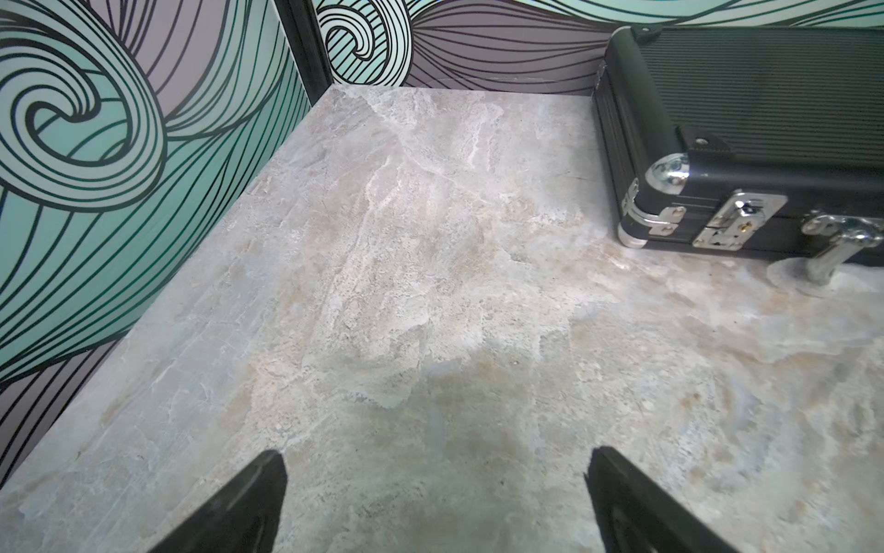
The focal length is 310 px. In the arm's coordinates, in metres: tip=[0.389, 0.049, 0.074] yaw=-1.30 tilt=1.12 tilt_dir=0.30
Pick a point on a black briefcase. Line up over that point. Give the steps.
Black briefcase: pixel (741, 116)
Spot straight below the gripper: (446, 488)
Error right in the image ~ 0.190 m
Error up in the image ~ 0.178 m
Image right, in the arm's axes = (cos(yaw), sin(yaw)) = (cos(-1.30), sin(-1.30)) = (0.267, -0.964)
Image up, in the arm's axes = (-sin(yaw), cos(yaw)) = (0.964, 0.267)
Move = error right * image right + error up * image up = 0.190 * (0.267, -0.964) + 0.178 * (0.964, 0.267) = (0.222, -0.136) m
Goal = tip + move = (0.389, 0.049) + (0.222, -0.136) = (0.611, -0.087) m
Distance to move = sqrt(0.222**2 + (-0.136)**2) = 0.260 m
Lined up already (within 0.02 m)? 0.260 >= 0.02, so no
